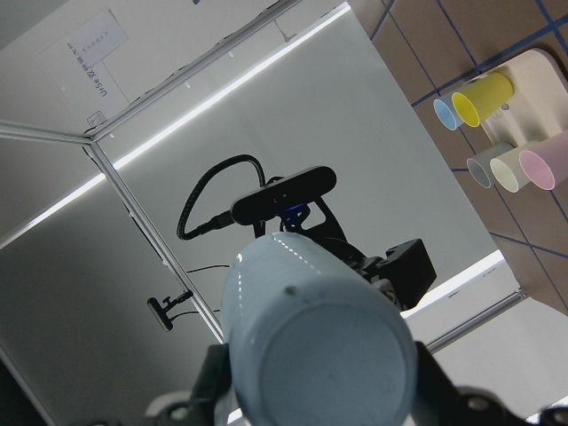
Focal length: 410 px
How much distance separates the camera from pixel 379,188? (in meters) Depth: 2.389 m.
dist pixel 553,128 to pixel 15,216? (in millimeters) Around 2596 mm, point to point.
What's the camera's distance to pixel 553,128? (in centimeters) Around 70.6 cm.
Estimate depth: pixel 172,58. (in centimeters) About 232.8 cm from the camera.
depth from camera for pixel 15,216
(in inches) Approximately 92.5 in.
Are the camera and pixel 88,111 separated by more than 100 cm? Yes.
